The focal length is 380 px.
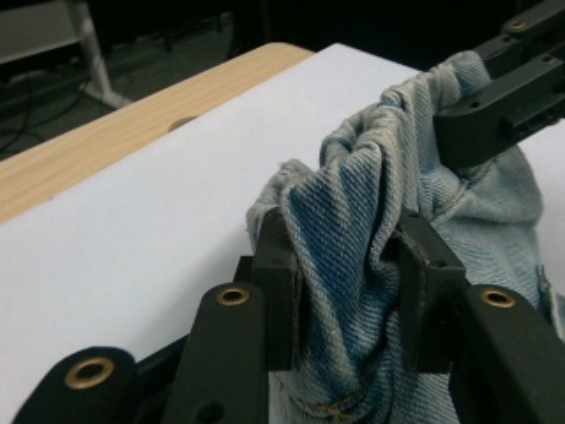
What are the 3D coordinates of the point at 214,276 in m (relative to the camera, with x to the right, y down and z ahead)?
(-0.041, 0.039, 0.236)

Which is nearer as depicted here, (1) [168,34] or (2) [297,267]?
(2) [297,267]

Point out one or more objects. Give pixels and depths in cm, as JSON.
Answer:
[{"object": "denim", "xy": [348, 265], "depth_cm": 8.8}]

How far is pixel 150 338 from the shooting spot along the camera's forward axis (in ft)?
0.675

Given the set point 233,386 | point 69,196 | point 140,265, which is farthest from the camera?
point 69,196

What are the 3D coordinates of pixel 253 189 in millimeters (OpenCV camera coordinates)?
(-22, -17, 293)

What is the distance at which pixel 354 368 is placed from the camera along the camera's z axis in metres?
0.089

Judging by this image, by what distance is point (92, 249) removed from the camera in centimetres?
24.6

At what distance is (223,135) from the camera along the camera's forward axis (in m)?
0.343

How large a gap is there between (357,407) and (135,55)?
2.196m

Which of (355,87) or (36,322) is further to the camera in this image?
(355,87)

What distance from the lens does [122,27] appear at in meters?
1.948

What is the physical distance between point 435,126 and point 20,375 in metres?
0.214

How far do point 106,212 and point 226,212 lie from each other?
8.1cm

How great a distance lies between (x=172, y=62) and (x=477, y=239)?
2.056 m

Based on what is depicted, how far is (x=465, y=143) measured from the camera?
0.327 ft

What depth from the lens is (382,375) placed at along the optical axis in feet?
0.291

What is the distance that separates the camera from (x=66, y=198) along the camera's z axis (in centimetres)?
27.9
